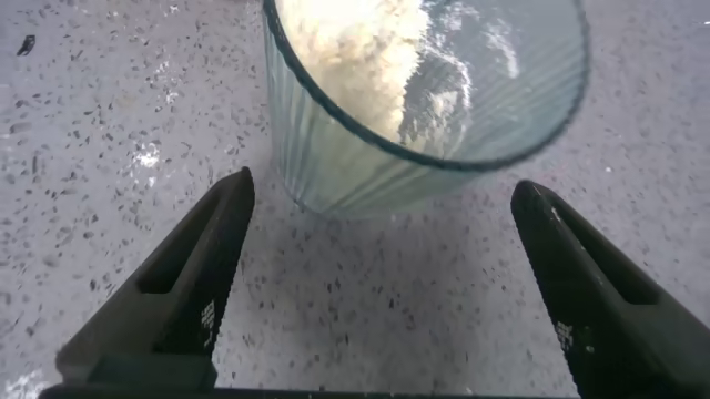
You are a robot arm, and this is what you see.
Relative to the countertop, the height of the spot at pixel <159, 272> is 8.1 centimeters.
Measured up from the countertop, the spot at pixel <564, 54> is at 10.2 centimeters.
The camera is 17.1 centimeters above the countertop.
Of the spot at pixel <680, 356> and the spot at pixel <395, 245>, the spot at pixel <680, 356> is higher.
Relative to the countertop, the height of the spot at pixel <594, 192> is 0.0 centimeters.
